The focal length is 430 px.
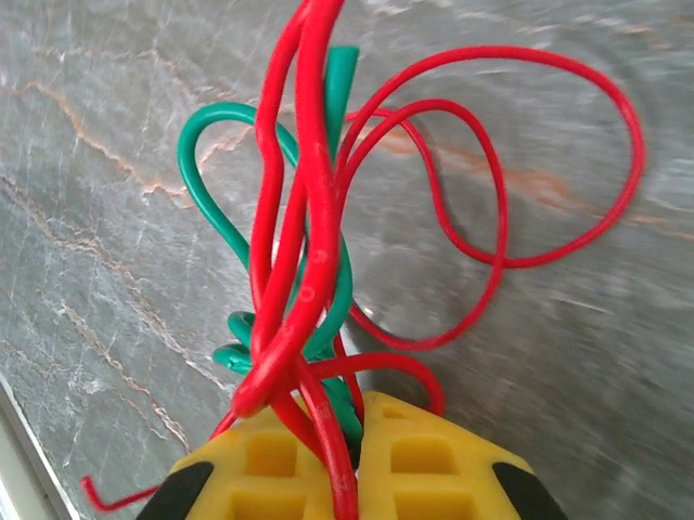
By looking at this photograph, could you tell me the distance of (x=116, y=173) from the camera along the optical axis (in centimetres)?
14.1

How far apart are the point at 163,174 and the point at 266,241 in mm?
87

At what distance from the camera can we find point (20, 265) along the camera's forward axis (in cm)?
17.0

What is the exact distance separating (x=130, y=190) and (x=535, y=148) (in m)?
0.122

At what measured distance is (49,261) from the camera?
161mm

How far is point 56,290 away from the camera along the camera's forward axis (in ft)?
0.521

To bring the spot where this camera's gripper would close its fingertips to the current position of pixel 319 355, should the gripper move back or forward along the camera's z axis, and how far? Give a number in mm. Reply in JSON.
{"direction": "back", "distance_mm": 17}

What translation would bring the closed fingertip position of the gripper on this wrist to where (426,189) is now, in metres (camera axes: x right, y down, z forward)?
(0.016, -0.050, 0.001)

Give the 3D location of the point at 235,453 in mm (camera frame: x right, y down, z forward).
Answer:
(-18, 31, 67)

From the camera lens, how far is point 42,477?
0.552 ft

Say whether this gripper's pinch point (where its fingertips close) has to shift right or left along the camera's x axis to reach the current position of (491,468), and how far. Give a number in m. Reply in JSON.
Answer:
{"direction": "right", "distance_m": 0.020}

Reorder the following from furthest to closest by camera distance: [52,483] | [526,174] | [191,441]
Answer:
[52,483]
[191,441]
[526,174]

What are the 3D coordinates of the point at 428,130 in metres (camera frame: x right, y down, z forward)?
(0.017, -0.028, 0.094)

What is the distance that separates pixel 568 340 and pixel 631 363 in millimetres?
11

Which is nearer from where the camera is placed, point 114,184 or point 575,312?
point 575,312

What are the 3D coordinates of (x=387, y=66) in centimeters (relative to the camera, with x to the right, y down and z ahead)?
(0.8, -4.4, 9.8)

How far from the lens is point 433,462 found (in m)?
0.072

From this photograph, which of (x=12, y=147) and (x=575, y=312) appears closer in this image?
(x=575, y=312)

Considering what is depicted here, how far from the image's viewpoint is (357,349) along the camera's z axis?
0.103 m

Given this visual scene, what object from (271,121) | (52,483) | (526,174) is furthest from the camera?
(52,483)

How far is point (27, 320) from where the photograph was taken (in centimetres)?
16.8

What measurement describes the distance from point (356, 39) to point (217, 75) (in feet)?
0.145

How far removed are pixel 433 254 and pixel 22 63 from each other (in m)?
0.179

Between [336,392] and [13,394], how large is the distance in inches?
6.75

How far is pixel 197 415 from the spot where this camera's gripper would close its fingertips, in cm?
6.0

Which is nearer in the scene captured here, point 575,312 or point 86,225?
point 575,312

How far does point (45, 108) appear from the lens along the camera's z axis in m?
0.159
